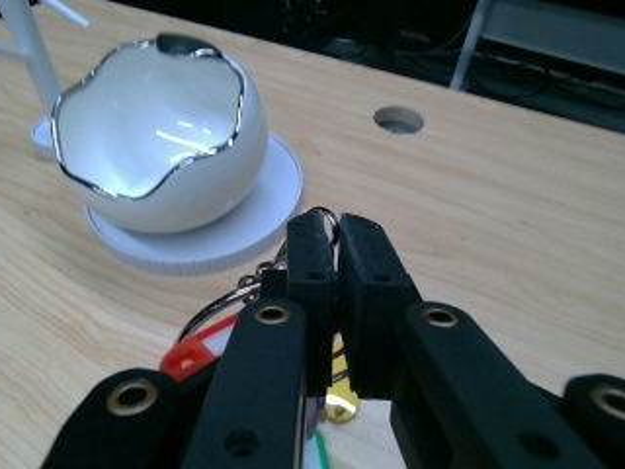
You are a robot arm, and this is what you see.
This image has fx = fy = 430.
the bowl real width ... 12.2 cm
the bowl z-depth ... 33.4 cm
